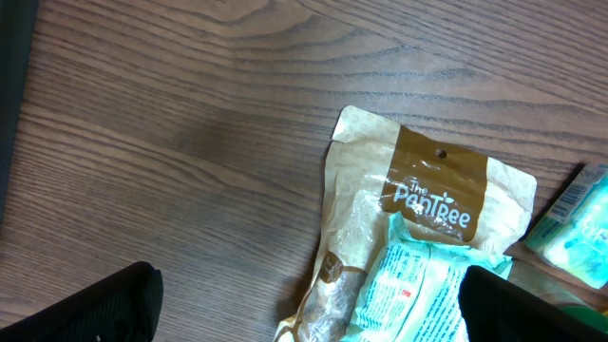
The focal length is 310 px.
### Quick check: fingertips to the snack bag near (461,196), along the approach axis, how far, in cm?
11.0 centimetres

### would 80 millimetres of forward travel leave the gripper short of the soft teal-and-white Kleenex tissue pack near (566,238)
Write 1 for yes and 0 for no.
1

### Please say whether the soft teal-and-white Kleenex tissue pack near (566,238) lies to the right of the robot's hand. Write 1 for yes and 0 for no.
1

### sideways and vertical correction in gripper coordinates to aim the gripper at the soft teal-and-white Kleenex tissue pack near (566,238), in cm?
right 18.2 centimetres / down 6.2 centimetres

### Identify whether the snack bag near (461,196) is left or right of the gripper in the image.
right

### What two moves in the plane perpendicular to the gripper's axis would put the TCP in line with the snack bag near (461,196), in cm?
right 10.7 centimetres / down 3.4 centimetres

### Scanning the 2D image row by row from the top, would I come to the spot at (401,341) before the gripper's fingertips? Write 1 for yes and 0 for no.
0

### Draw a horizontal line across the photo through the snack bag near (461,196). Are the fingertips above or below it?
below

